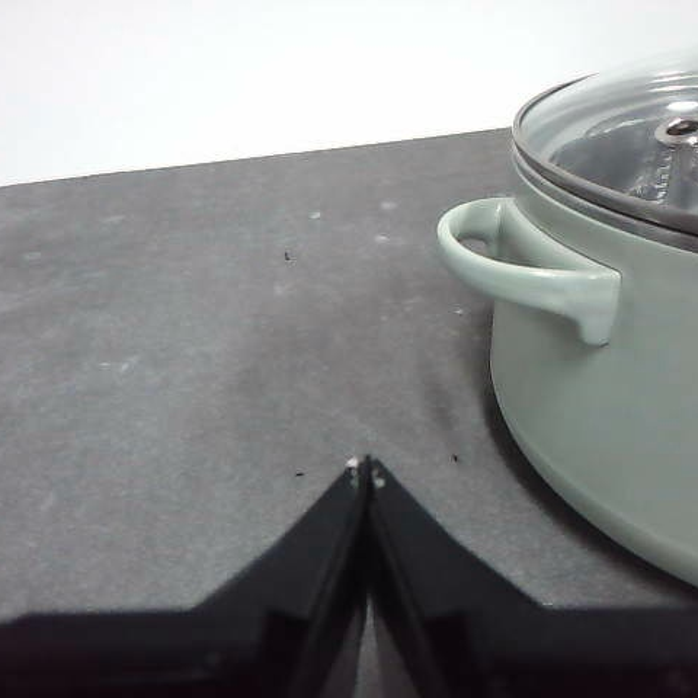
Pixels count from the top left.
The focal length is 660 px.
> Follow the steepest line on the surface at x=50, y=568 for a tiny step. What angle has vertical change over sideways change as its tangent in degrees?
0
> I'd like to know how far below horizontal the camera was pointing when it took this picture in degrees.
33
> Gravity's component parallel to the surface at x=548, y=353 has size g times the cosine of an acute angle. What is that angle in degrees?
1
